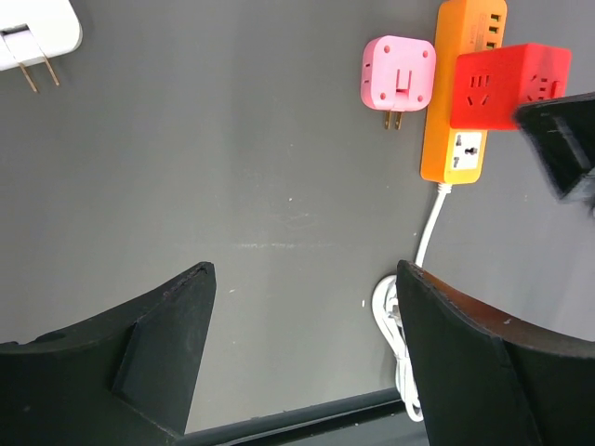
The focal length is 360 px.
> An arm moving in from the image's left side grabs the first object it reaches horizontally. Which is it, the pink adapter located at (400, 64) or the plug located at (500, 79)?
The pink adapter
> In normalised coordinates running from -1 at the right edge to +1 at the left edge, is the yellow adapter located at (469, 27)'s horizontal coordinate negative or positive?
Negative
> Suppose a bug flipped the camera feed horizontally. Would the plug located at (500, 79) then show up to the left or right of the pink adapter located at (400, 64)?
Left
